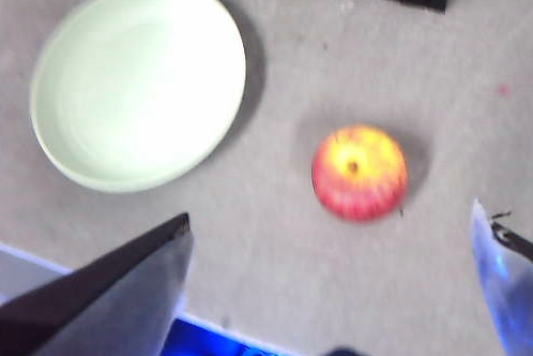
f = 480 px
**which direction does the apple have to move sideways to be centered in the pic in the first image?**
left

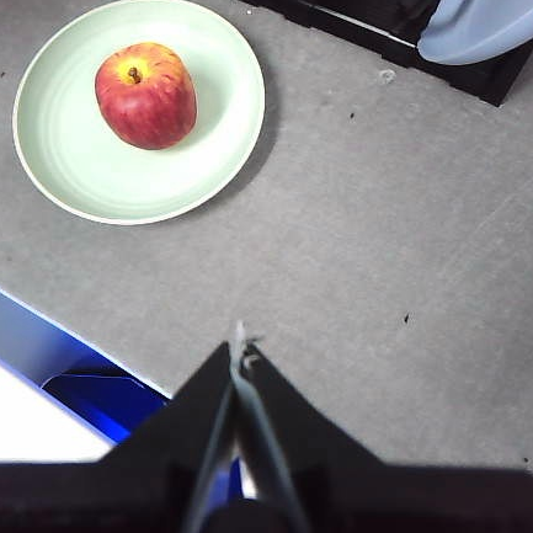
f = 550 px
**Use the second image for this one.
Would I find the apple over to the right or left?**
left

